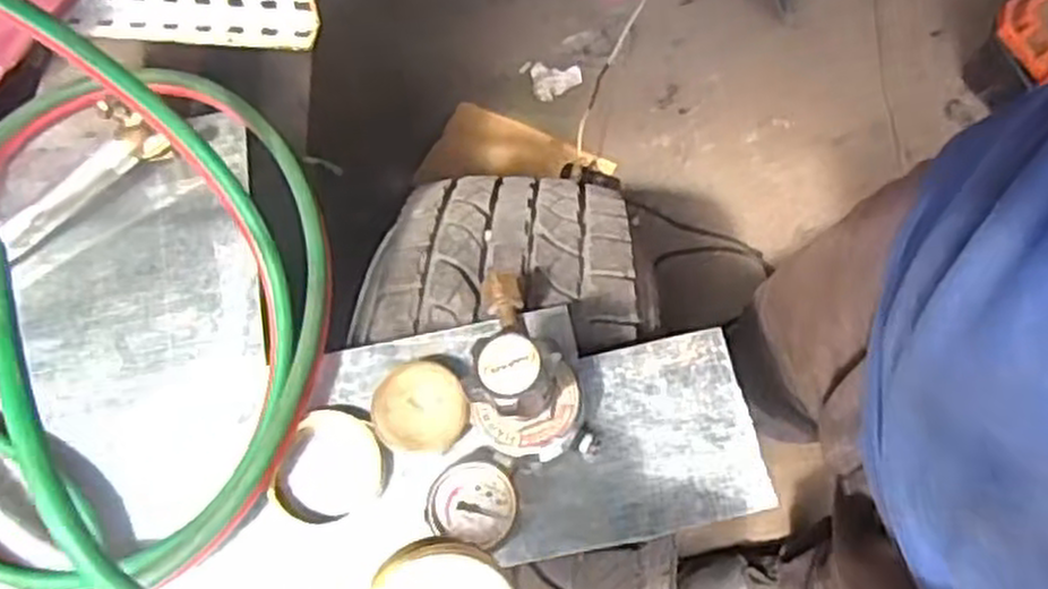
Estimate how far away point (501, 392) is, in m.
0.499
